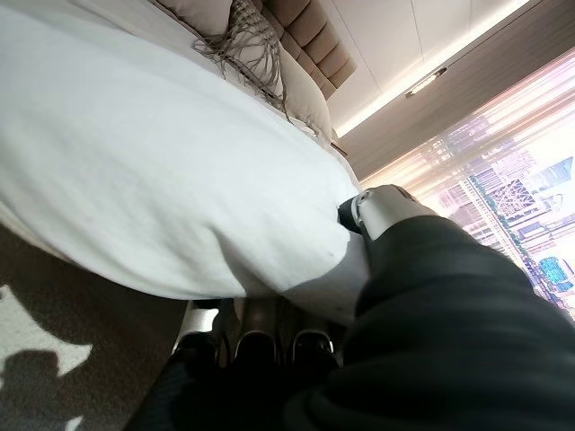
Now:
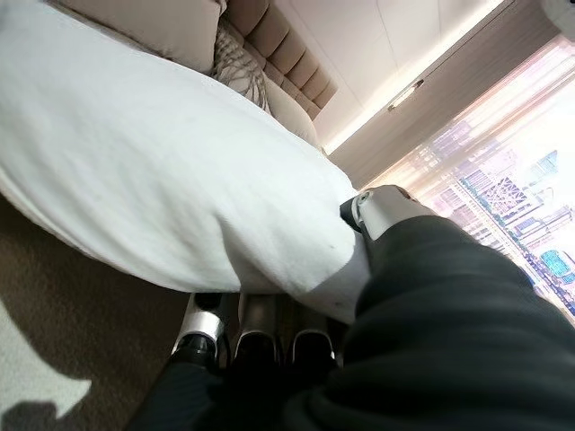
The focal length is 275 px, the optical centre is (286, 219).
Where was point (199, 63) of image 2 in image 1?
[212, 25]
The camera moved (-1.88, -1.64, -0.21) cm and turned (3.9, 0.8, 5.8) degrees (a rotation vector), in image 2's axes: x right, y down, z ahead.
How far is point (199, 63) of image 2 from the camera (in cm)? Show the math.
Match in image 1: (212, 25)
Lens distortion: small
With the camera's turn undone = (212, 25) rotated by (-3.9, -0.8, -5.8) degrees = (194, 59)
Shift in x = 194 - 199 = -5 px, too small to triangulate
Estimated depth ≈ 112.4 cm
